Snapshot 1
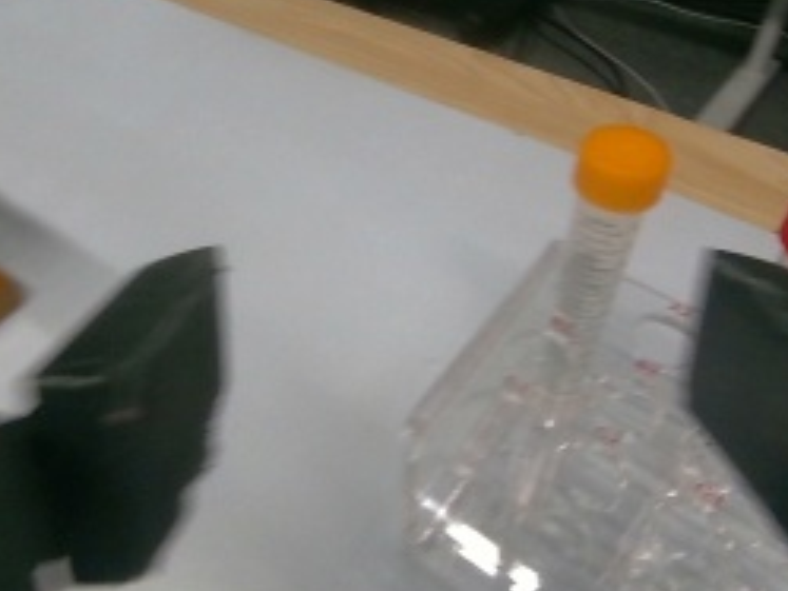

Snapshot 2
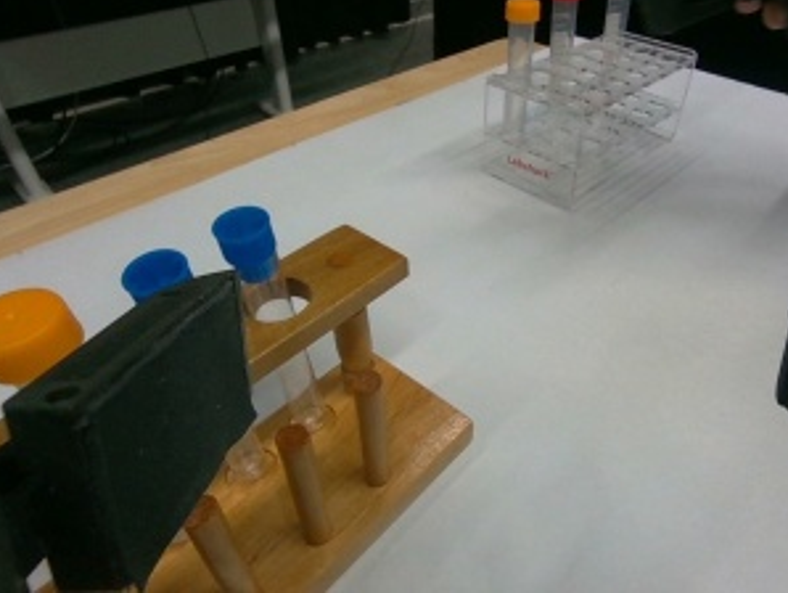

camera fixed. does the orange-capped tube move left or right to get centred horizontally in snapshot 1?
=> Left
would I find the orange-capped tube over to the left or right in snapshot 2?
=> Left
